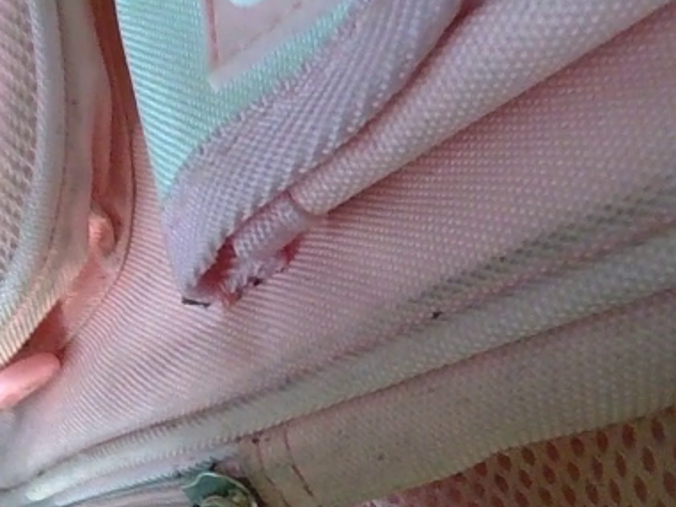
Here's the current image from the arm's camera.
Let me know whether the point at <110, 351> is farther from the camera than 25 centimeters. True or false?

False

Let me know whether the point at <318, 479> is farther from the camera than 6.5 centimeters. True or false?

True

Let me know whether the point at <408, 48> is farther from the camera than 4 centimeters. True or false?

True

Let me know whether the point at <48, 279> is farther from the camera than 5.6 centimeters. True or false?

True

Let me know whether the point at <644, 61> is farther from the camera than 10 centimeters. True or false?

False

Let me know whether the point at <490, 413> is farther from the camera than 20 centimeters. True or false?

False

